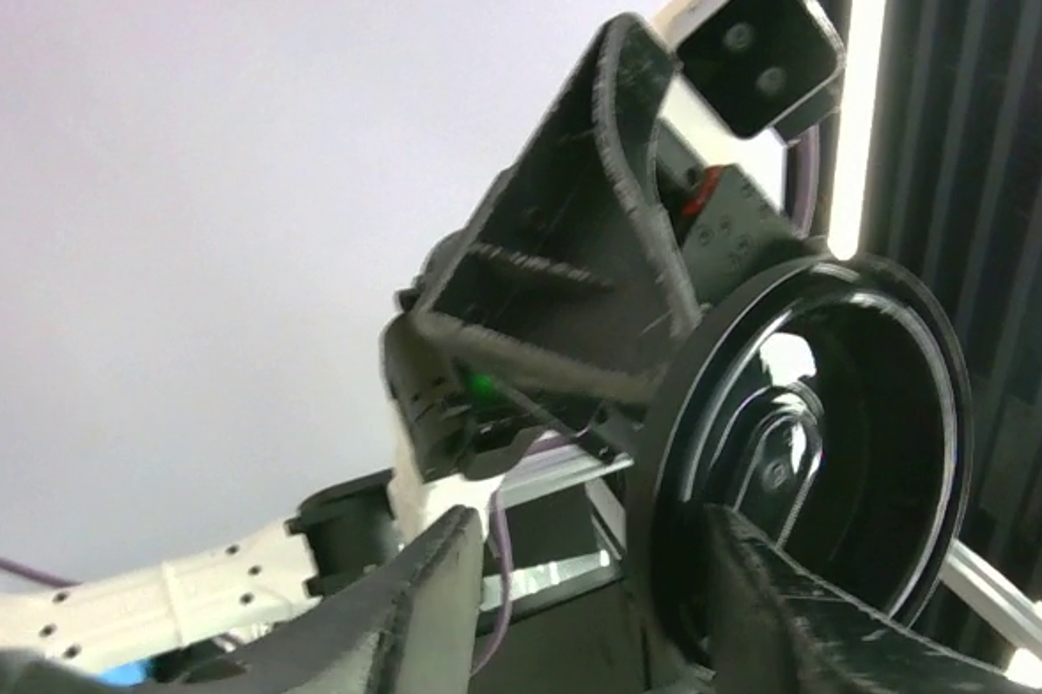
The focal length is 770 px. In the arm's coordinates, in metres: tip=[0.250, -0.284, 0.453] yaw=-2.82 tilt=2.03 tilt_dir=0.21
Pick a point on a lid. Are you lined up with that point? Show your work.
Lid: at (808, 461)
Spot straight below the gripper: (588, 524)
Gap right in the picture: about 0.003 m
Gap up in the picture: about 0.009 m
Picture right, in the arm's axes = (cos(yaw), sin(yaw)) = (cos(-2.82), sin(-2.82)) = (-0.949, -0.316)
Picture up, in the arm's axes = (-sin(yaw), cos(yaw)) = (0.316, -0.949)
Move = gap right * picture right + gap up * picture up = 0.003 * (-0.949, -0.316) + 0.009 * (0.316, -0.949) = (0.000, -0.009) m
New position = tip + move = (0.250, -0.284) + (0.000, -0.009) = (0.250, -0.293) m
Distance to move = sqrt(0.000^2 + (-0.009)^2) = 0.009 m
Lined up (within 0.02 m)? 0.009 < 0.02, so yes
